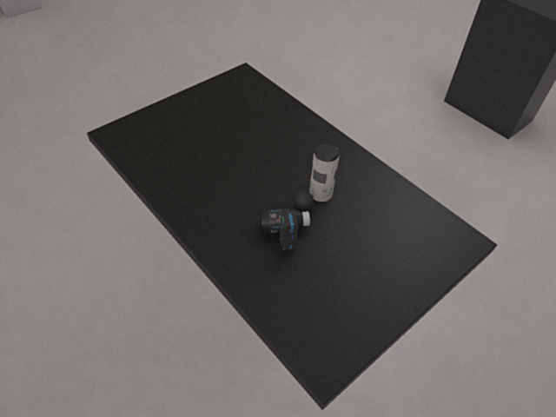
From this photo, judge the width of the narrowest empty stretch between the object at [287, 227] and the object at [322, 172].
115mm
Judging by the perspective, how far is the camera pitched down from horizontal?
50 degrees
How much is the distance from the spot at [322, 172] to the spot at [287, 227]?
151mm
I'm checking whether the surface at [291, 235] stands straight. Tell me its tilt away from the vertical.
0 degrees
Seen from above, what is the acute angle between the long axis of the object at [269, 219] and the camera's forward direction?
82 degrees
